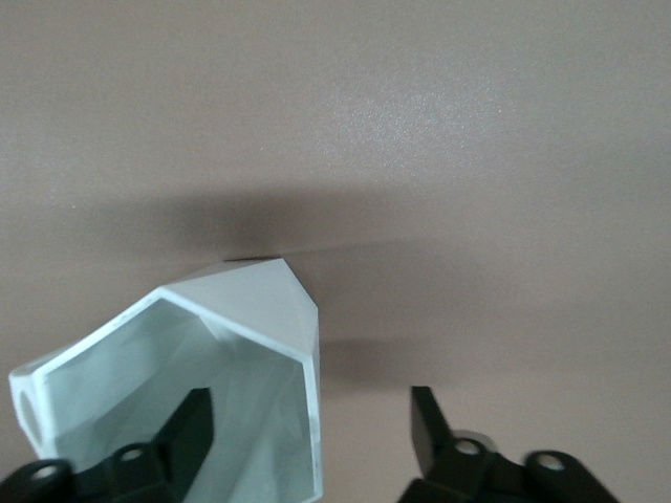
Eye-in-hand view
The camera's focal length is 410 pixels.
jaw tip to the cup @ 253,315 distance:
2.1 in
